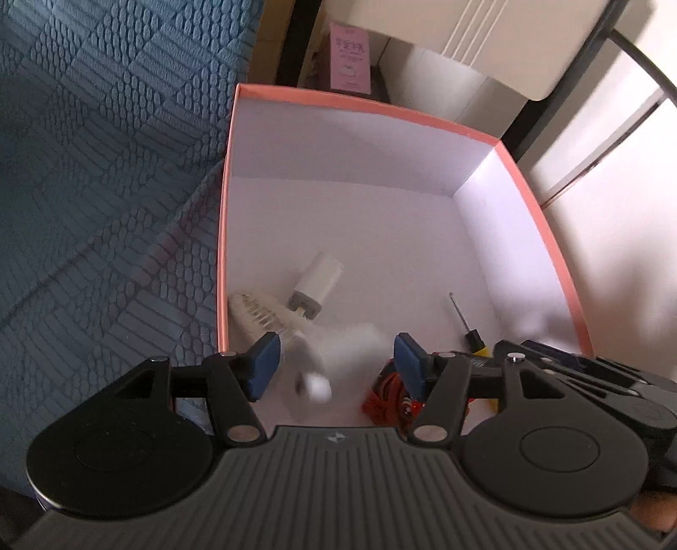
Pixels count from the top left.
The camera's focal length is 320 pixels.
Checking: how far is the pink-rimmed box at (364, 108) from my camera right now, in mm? 252 millimetres
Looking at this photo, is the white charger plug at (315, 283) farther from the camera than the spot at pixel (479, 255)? nope
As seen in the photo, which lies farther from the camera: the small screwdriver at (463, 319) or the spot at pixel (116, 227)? the small screwdriver at (463, 319)
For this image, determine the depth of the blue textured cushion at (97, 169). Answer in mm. 257 millimetres
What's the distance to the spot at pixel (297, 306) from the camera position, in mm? 245 millimetres
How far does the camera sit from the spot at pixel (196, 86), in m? 0.244 metres
